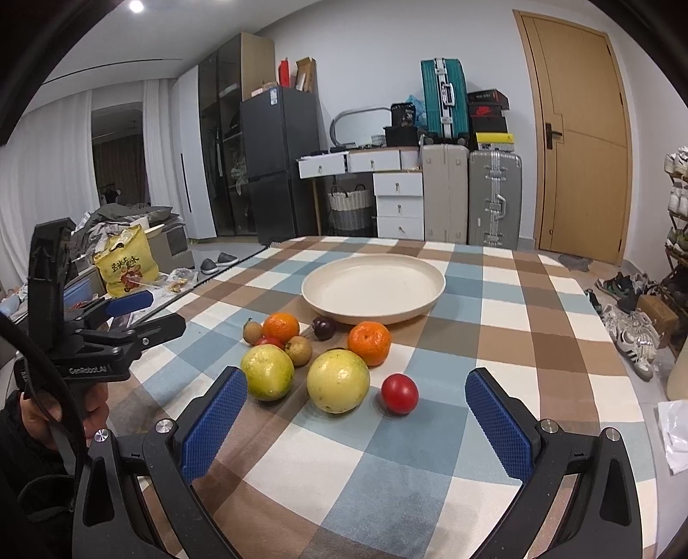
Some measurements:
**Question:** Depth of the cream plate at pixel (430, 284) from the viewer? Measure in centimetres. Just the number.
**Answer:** 45.1

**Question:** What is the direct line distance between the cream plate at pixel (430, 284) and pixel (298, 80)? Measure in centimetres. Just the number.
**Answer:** 331.7

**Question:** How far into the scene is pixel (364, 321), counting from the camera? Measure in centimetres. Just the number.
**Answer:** 34.6

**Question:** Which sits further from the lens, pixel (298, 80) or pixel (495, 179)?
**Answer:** pixel (298, 80)

